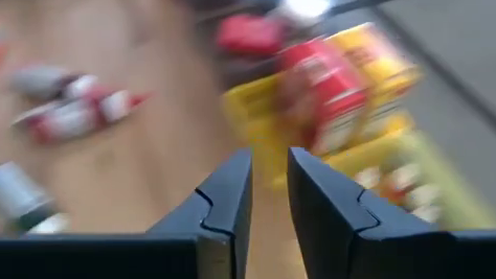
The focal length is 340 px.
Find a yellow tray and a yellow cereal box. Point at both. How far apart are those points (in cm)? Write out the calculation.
Yellow tray: pixel (249, 105), depth ≈ 36.9 cm
Yellow cereal box: pixel (390, 72), depth ≈ 27.1 cm
Offset across the image ≈ 11.4 cm
Depth offset = 36.9 − 27.1 = 9.8 cm
Total distance = √(offset across the image² + depth offset²) = √(11.4² + 9.8²) = 15.0 cm
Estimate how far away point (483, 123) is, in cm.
143.1
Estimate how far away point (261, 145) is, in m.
0.38
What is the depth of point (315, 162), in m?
0.09
